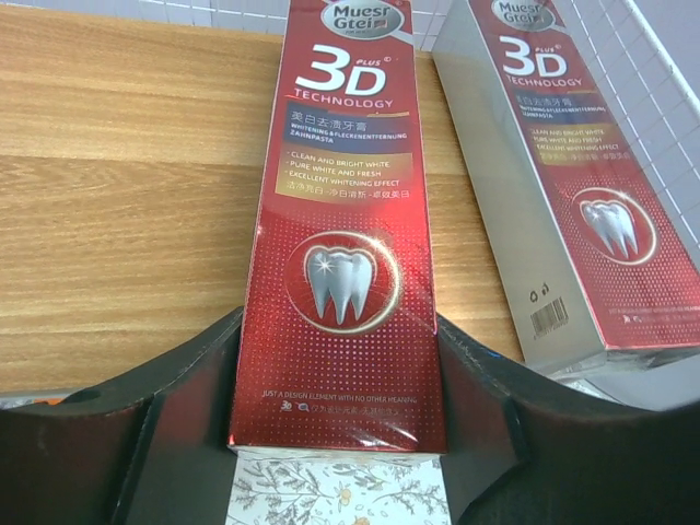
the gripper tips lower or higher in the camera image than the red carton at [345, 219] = lower
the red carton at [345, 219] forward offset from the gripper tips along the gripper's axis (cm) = 1.5
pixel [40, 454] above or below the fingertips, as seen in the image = below
